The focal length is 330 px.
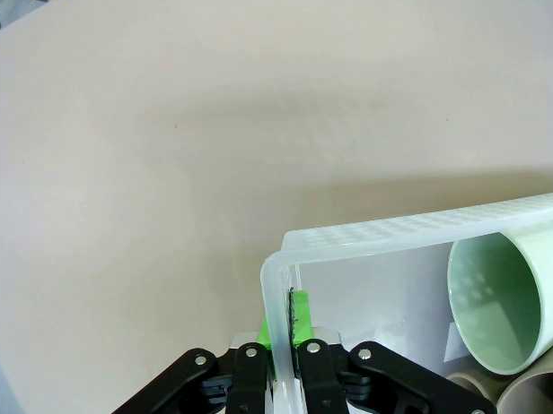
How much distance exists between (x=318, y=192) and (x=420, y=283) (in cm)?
9.6

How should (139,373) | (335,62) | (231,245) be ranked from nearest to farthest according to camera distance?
1. (335,62)
2. (231,245)
3. (139,373)

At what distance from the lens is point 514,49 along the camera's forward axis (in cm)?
17.2

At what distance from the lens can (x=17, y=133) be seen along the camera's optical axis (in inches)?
8.59

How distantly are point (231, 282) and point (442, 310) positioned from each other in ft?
0.49

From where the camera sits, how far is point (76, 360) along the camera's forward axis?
251 millimetres

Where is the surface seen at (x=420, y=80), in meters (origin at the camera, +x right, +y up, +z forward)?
(0.093, 0.082, 0.186)

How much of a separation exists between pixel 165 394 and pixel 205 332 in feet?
0.50

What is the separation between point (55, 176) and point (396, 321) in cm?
28.2

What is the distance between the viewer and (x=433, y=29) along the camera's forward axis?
0.18 meters

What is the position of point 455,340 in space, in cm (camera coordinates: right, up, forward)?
(13.0, -9.6, 19.7)

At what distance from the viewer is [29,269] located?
23.9cm

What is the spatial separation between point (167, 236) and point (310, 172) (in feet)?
0.35

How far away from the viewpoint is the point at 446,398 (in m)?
0.07

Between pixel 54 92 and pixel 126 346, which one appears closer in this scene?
pixel 54 92

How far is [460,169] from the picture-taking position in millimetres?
192

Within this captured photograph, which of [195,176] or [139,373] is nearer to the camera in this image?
[195,176]

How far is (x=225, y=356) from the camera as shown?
0.10 meters

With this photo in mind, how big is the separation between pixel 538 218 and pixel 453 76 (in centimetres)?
11.7

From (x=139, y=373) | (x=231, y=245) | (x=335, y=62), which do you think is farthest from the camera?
(x=139, y=373)

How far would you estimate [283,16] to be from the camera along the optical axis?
0.19 meters

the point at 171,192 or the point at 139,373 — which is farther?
the point at 139,373

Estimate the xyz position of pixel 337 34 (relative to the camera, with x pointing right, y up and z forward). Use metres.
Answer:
(0.039, 0.111, 0.186)
